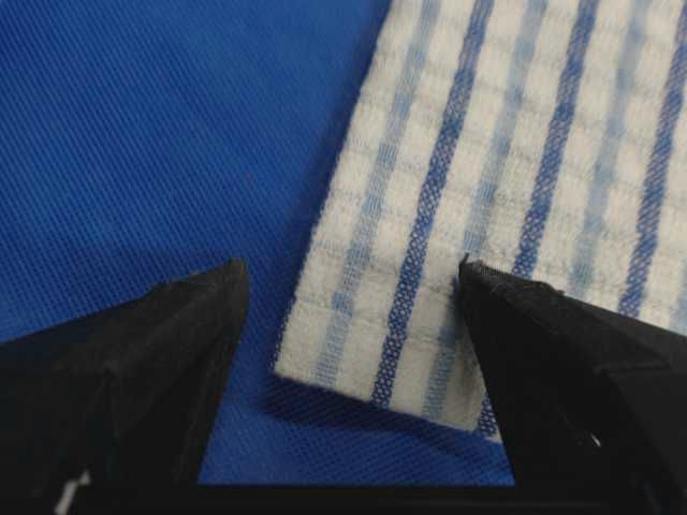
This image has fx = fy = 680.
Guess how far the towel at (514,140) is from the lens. 0.172 m.
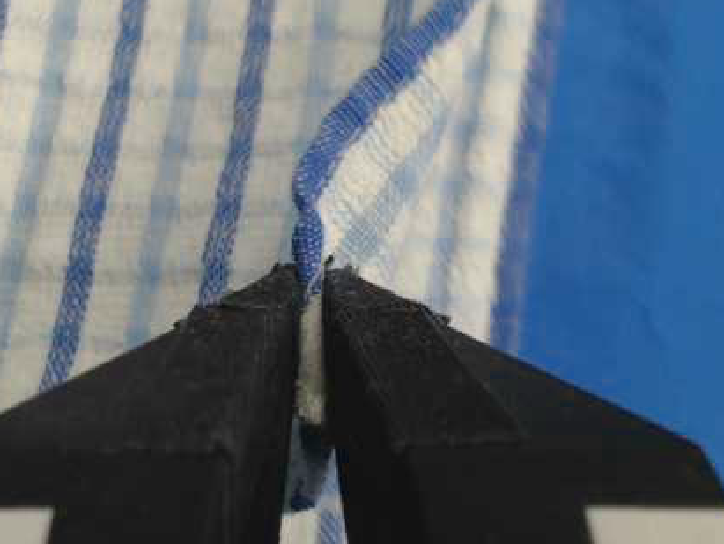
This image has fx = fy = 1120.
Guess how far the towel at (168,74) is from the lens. 0.223 m.
